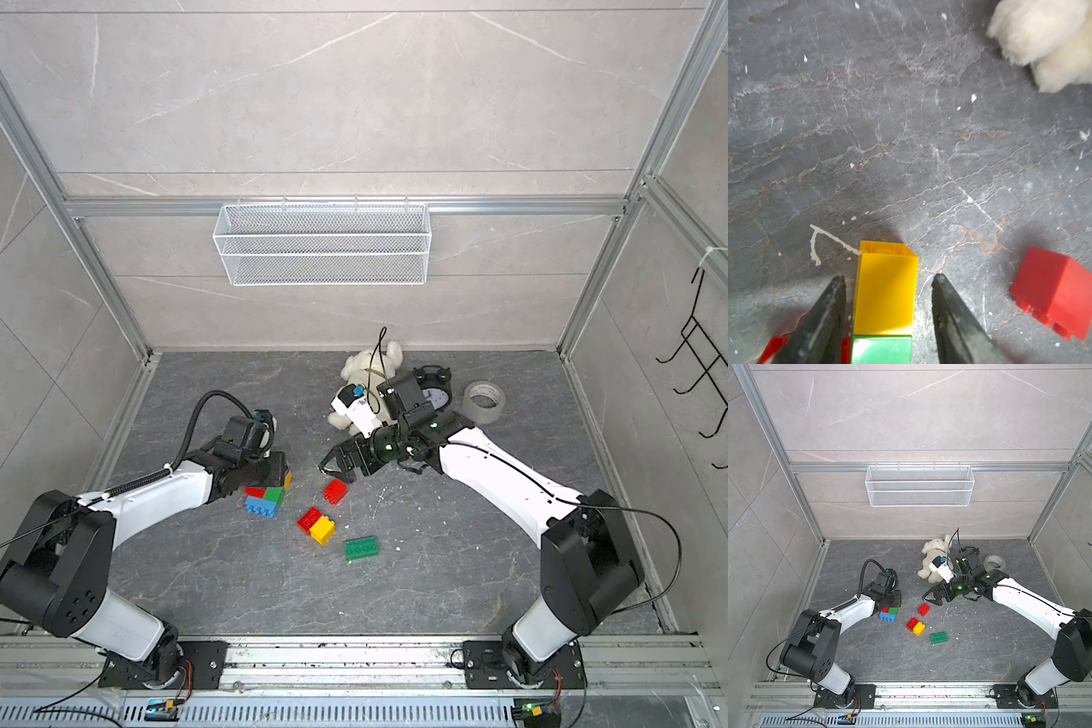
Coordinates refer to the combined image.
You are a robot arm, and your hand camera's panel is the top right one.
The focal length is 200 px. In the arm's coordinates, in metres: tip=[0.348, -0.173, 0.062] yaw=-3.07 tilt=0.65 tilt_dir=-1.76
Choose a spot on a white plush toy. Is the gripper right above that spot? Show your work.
White plush toy: at (1083, 42)
Where the gripper would land: (881, 274)
Error right in the picture ≈ 0.147 m
Error up in the picture ≈ 0.146 m
Picture right, in the arm's axes = (cos(yaw), sin(yaw)) = (cos(-3.07), sin(-3.07)) = (-0.997, -0.072)
Picture up, in the arm's axes = (-sin(yaw), cos(yaw)) = (0.072, -0.997)
Move = error right × picture right + error up × picture up = 0.147 × (-0.997, -0.072) + 0.146 × (0.072, -0.997) = (-0.136, -0.156) m
Target = tip + move = (0.348, -0.173) + (-0.136, -0.156) = (0.212, -0.329) m
Length of the move = √((-0.136)² + (-0.156)²) = 0.207 m
Lined up (within 0.02 m)? 0.207 ≥ 0.02, so no
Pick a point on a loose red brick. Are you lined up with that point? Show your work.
Loose red brick: at (1055, 291)
Where the gripper would land: (881, 274)
Error right in the picture ≈ 0.111 m
Error up in the picture ≈ -0.015 m
Picture right, in the arm's axes = (cos(yaw), sin(yaw)) = (cos(-3.07), sin(-3.07)) = (-0.997, -0.072)
Picture up, in the arm's axes = (-sin(yaw), cos(yaw)) = (0.072, -0.997)
Move = error right × picture right + error up × picture up = 0.111 × (-0.997, -0.072) + (-0.015) × (0.072, -0.997) = (-0.112, 0.007) m
Target = tip + move = (0.348, -0.173) + (-0.112, 0.007) = (0.236, -0.166) m
Length of the move = √((-0.112)² + 0.007²) = 0.112 m
Lined up (within 0.02 m)? 0.112 ≥ 0.02, so no
